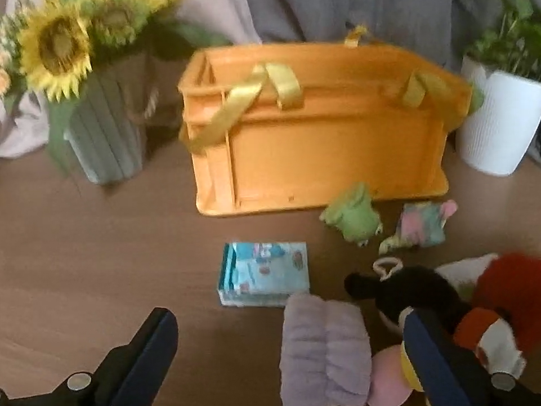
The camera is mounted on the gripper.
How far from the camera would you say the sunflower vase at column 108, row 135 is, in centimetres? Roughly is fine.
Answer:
Somewhere near 38 cm.
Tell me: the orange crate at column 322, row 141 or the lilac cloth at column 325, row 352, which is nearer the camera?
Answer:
Pretty sure it's the lilac cloth.
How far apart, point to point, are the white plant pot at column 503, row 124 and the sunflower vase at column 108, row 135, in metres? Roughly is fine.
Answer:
About 0.51 m apart.
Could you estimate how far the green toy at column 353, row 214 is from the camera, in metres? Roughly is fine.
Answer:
That's 0.31 m.
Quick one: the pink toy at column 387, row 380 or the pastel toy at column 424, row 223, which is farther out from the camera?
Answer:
The pastel toy is farther.
